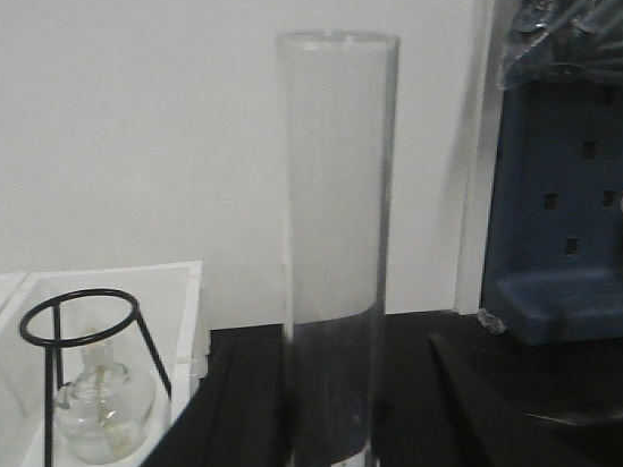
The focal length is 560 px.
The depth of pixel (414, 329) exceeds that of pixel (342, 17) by ten centimetres.
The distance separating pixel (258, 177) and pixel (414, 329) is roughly twenty-five centimetres.
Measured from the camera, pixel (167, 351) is fifty-four centimetres away.
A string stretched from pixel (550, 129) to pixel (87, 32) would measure forty-six centimetres.
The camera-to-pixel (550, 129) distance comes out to fifty-eight centimetres.
